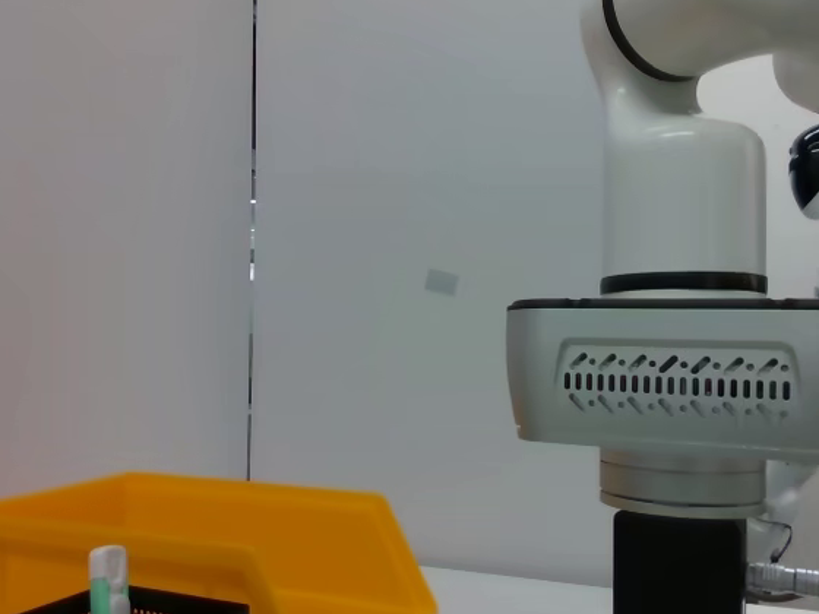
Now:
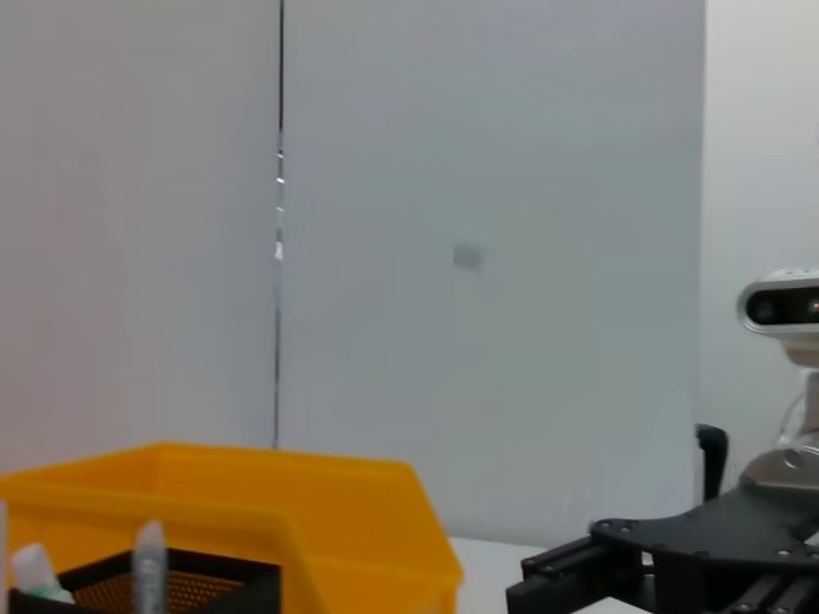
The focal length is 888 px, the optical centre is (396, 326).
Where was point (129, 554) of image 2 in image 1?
[89, 594]
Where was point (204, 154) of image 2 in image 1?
[176, 178]
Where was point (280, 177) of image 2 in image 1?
[252, 198]
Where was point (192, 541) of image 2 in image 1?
[158, 578]
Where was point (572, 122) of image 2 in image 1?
[546, 149]
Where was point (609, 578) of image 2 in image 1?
moved
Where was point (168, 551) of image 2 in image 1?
[133, 590]
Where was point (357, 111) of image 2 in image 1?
[332, 136]
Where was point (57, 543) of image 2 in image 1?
[21, 578]
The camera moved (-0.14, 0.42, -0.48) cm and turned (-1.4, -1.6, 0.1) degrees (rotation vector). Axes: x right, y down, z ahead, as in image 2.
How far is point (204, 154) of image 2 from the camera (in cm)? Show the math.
Same point in image 1: (176, 178)
Lens distortion: small
With the camera's turn undone = (176, 178) rotated by (1.4, 1.6, -0.1) degrees = (201, 157)
Parallax in x = 201 - 204 = -3 px, too small to triangulate
Depth ~ 79.1 cm
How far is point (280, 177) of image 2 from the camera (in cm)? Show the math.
Same point in image 1: (252, 198)
Lens distortion: small
With the camera's turn undone = (252, 198) rotated by (1.4, 1.6, -0.1) degrees = (277, 177)
Parallax in x = 277 - 280 = -3 px, too small to triangulate
Depth ~ 90.7 cm
